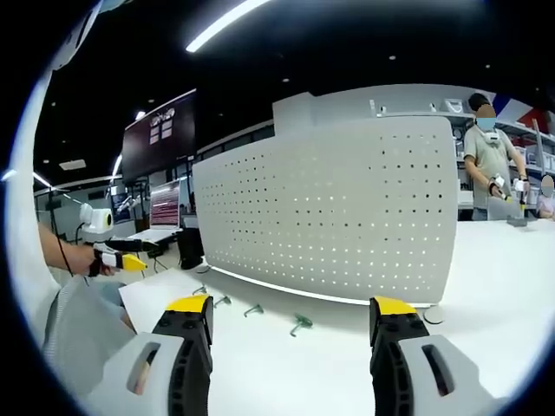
What's the distance from my viewpoint to the spot at pixel (218, 341)? Roughly is fine. Answer in a sentence. That's 0.26 m.
Does the spot at pixel (244, 140) appear deeper in the image than the spot at pixel (329, 132)? (yes/no) Yes.
How far away does the hook located at (300, 324) sit from the point where this was shot? Roughly is fine. Tell me briefly. Looks like 0.31 m.
